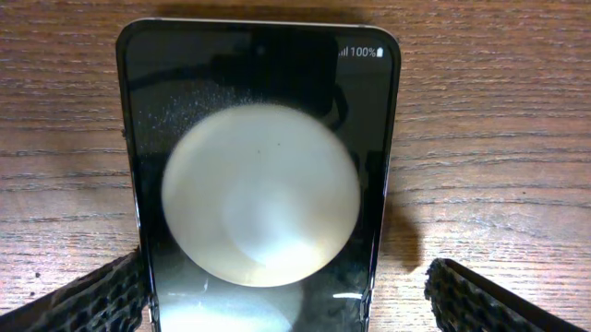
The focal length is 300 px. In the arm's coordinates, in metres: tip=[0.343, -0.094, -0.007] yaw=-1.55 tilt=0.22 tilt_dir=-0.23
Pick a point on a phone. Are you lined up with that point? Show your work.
Phone: at (259, 185)
Where the gripper would land: (292, 272)
Gap right in the picture ~ -0.009 m
Gap up in the picture ~ 0.030 m
Picture right, in the arm's axes = (cos(yaw), sin(yaw)) = (cos(-1.55), sin(-1.55)) = (0.021, -1.000)
Picture up, in the arm's axes = (-sin(yaw), cos(yaw)) = (1.000, 0.021)
Move = gap right * picture right + gap up * picture up = -0.009 * (0.021, -1.000) + 0.030 * (1.000, 0.021) = (0.030, 0.010) m
Goal = tip + move = (0.343, -0.094) + (0.030, 0.010) = (0.373, -0.084) m
Length of the move = sqrt(0.030**2 + 0.010**2) = 0.032 m
Lined up (within 0.02 m)? 0.032 >= 0.02, so no
